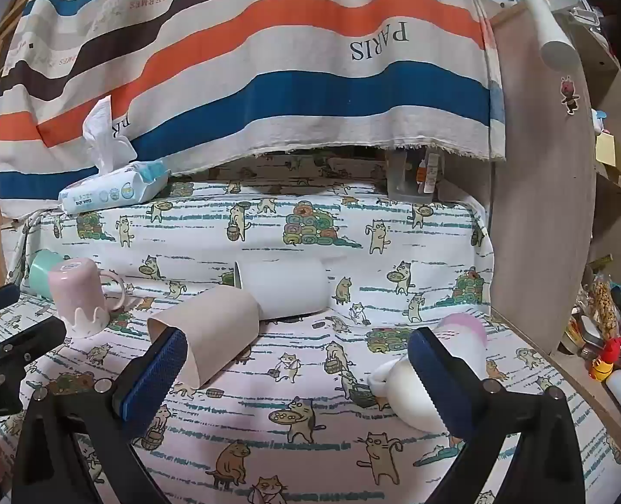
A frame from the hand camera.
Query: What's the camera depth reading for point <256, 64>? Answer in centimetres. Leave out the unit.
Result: 28.6
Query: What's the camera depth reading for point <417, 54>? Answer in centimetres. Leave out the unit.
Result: 25.0
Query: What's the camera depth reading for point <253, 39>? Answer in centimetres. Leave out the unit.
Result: 27.7
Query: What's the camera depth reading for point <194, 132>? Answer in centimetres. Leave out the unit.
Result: 37.6
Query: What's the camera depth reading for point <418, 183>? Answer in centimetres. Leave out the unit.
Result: 35.0
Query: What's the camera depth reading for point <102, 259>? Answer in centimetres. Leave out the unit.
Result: 35.8
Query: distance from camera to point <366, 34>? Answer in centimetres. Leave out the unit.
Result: 30.1
